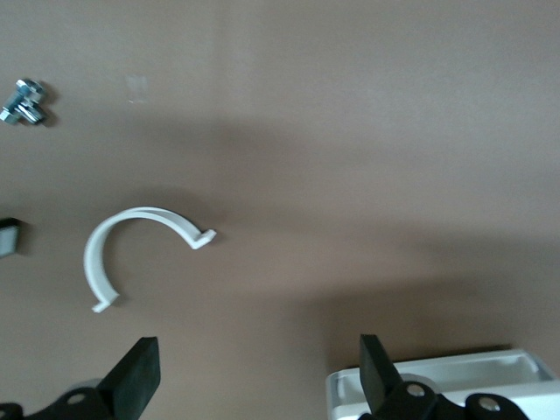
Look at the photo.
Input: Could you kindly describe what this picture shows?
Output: A white curved piece, a shiny metal fitting and part of a white tray lie on a plain brownish surface, with black gripper parts visible along the bottom edge.
Input: What's the range from the camera to the surface at (155, 315), in centimetres? Format: JSON
Output: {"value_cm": 47.7}
Input: Seen from the camera, which is farther off, the white curved plastic clip @ (98, 244) or the surface at (498, 408)? Format: JSON
Output: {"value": "white curved plastic clip @ (98, 244)"}
Input: For the surface at (401, 403) and the surface at (386, 295), which is farther from the camera? Format: JSON
Output: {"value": "surface at (386, 295)"}
Input: Find the distance between the surface at (374, 50) and the camera. (in centimetres) Format: JSON
Output: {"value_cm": 36.5}
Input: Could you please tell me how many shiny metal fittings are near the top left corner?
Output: There is one shiny metal fitting near the top left corner.
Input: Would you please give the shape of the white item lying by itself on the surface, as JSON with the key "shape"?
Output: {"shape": "curved arc"}
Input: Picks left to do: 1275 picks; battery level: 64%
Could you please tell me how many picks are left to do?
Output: There are 1275 picks left to do.
